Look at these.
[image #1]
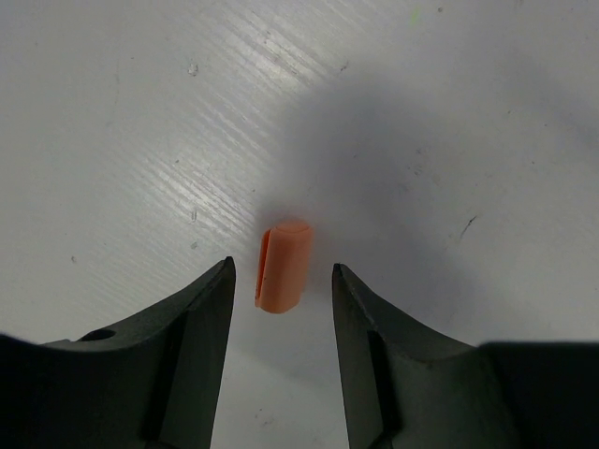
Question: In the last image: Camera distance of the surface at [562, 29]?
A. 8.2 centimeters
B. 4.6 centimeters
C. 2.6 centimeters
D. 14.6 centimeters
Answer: D.

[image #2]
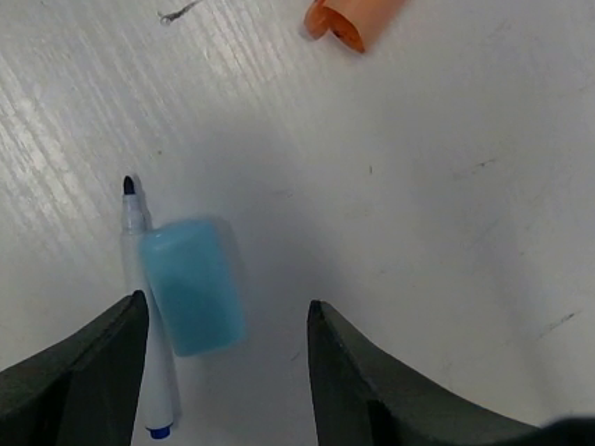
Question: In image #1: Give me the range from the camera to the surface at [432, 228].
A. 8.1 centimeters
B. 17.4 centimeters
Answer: B.

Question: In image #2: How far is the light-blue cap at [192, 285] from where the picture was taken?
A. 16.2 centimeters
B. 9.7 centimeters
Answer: A.

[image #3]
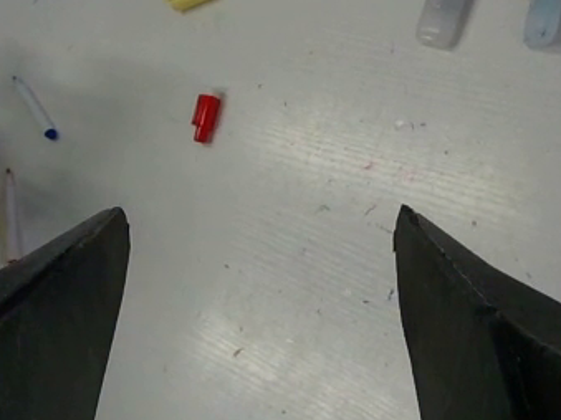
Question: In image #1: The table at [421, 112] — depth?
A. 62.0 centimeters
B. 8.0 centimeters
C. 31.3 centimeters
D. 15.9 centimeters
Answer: D.

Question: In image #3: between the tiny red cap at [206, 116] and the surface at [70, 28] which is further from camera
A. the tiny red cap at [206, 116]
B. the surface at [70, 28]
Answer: B.

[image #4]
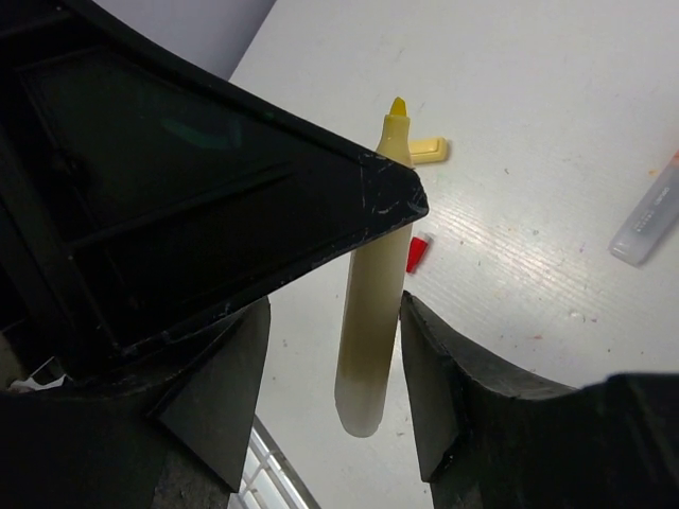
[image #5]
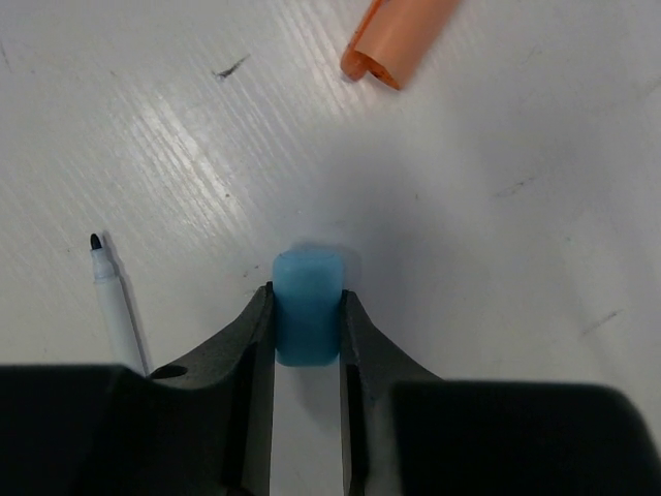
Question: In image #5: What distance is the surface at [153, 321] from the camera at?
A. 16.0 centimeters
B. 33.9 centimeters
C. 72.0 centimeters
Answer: A.

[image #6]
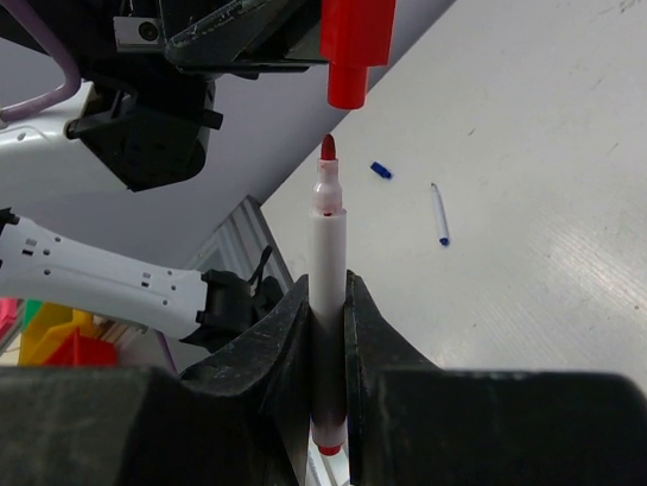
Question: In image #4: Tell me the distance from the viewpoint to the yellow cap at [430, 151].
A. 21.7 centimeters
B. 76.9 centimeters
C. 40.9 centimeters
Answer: C.

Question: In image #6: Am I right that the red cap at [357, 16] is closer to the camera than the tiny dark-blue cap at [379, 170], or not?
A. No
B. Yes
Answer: B.

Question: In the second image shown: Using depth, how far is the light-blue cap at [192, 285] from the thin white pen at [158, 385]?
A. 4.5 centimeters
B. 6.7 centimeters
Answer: A.

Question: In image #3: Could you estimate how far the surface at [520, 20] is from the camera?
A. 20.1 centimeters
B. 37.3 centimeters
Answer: B.

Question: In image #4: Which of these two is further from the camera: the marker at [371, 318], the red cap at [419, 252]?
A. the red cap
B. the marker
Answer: A.

